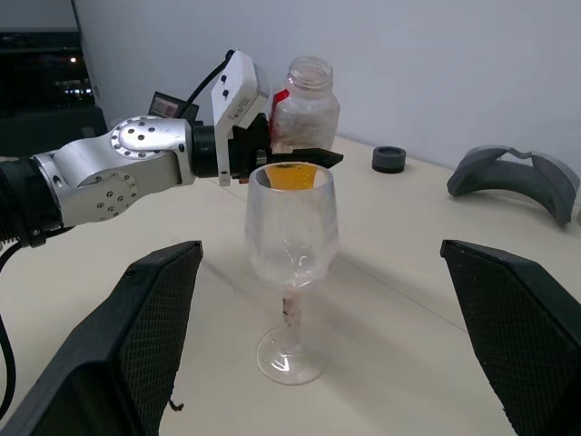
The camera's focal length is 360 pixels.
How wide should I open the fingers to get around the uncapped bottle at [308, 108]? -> That'd be about 5.8 centimetres.
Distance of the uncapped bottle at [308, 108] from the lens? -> Close to 29.4 centimetres.
